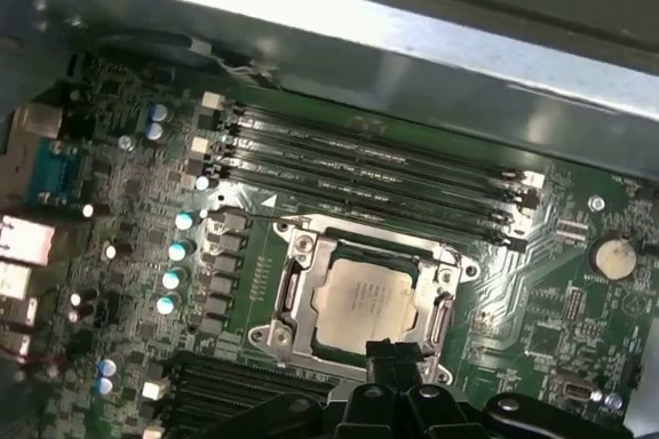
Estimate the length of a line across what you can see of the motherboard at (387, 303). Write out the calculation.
Actual span ≈ 28.8 cm
Edges: (72, 253), (643, 345)
Apparent span = √((643 − 72)² + (345 − 253)²) = 578 px
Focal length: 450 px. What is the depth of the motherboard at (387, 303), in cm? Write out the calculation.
Distance from the camera = focal length × actual span / apparent span = 450 × 28.8 / 578 = 22.4 cm
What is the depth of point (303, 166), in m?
0.220
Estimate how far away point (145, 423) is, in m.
0.226
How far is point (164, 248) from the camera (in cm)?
22.2
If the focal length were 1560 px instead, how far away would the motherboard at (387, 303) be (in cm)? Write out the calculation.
Distance from the camera = focal length × actual span / apparent span = 1560 × 28.8 / 578 = 77.7 cm
